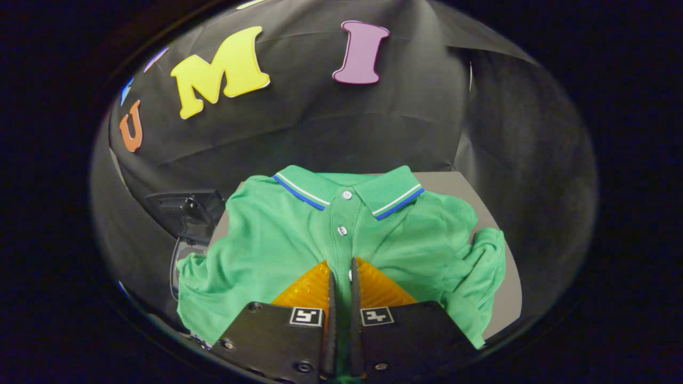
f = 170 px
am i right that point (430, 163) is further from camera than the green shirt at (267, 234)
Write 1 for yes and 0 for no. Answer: 1
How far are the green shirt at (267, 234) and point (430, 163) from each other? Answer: 23.6 inches
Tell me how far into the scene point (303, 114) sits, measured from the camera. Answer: 18.6 inches
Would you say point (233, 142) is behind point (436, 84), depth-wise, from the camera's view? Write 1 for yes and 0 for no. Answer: 1
